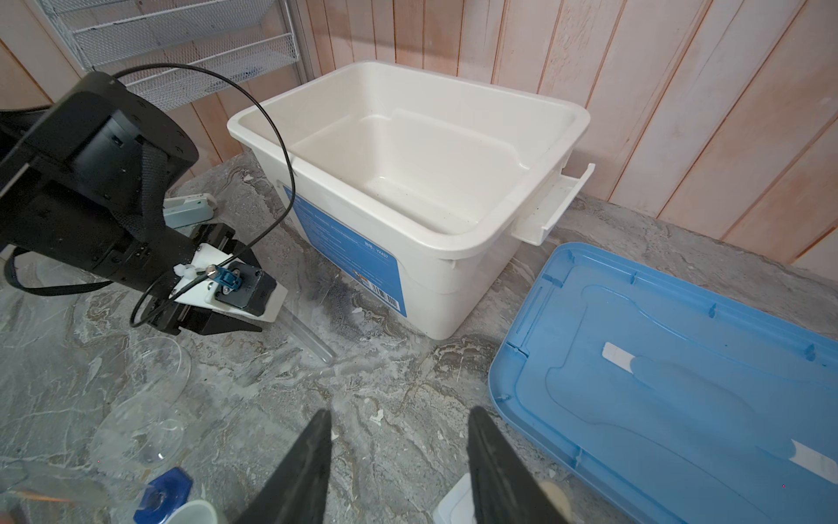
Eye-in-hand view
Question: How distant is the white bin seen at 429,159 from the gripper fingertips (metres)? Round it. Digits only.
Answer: 0.40

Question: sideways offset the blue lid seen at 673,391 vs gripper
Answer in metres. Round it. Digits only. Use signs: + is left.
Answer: -0.26

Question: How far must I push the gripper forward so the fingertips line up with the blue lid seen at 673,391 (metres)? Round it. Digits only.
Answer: 0.13

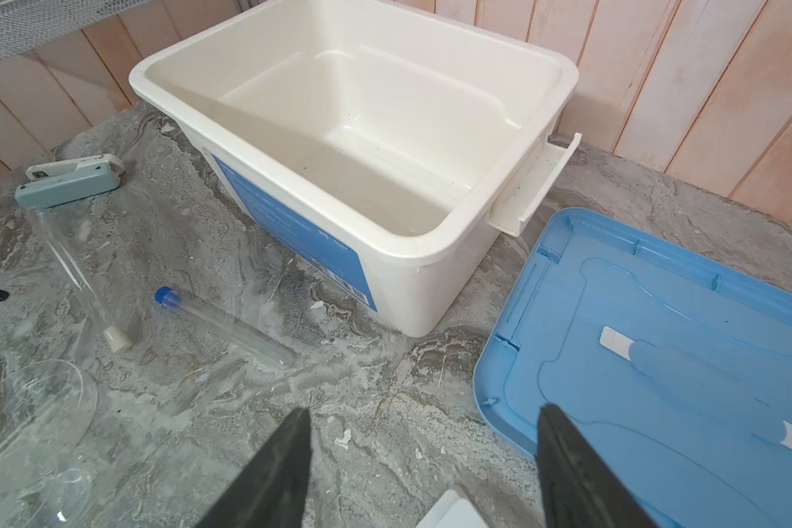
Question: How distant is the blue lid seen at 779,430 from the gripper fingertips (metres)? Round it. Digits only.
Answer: 0.36

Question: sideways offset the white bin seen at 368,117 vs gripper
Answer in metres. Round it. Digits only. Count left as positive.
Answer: +0.07

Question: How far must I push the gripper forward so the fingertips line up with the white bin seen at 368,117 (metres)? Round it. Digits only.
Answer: 0.44

